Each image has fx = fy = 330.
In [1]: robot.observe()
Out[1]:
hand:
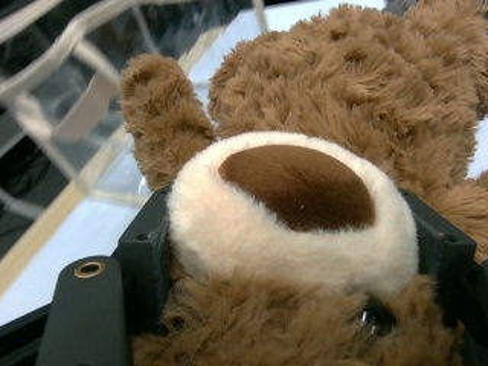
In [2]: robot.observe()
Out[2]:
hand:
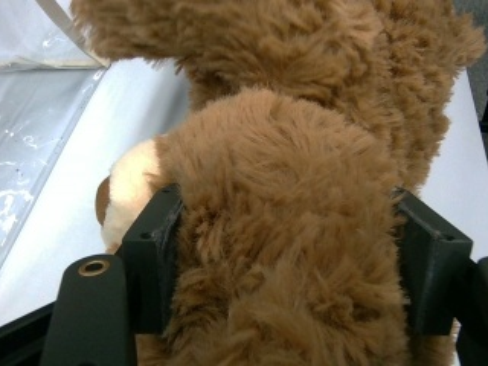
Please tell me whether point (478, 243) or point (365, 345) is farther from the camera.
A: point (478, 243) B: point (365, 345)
A
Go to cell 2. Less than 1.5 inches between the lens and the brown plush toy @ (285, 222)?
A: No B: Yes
A
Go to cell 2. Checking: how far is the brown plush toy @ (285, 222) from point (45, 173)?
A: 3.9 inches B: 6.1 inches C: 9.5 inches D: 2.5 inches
C
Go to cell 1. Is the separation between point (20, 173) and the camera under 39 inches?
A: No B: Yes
A
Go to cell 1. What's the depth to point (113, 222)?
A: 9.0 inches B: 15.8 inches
B
